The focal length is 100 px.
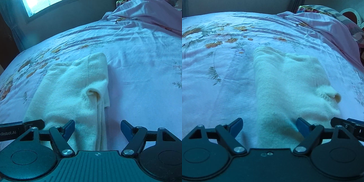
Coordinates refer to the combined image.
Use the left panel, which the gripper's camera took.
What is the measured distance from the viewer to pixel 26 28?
4.647 feet

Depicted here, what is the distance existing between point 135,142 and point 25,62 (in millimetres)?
791

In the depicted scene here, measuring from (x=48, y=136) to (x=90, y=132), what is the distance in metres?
0.08

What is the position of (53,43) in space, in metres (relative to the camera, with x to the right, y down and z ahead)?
(-0.294, -0.366, 0.707)

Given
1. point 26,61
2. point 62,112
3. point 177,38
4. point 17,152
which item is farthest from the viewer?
point 26,61

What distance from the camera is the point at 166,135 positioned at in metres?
0.07

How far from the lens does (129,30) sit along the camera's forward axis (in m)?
0.47

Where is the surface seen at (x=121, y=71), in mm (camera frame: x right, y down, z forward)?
(77, -51, 253)

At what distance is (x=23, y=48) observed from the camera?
1.54 meters

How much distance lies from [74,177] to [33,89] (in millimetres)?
357

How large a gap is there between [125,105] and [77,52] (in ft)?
1.03

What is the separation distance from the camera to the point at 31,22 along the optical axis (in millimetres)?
1369

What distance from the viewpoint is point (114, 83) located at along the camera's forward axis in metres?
0.23

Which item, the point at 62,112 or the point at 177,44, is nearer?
the point at 62,112

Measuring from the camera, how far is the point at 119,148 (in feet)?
0.45

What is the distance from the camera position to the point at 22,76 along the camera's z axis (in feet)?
1.48

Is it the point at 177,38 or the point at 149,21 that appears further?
the point at 149,21
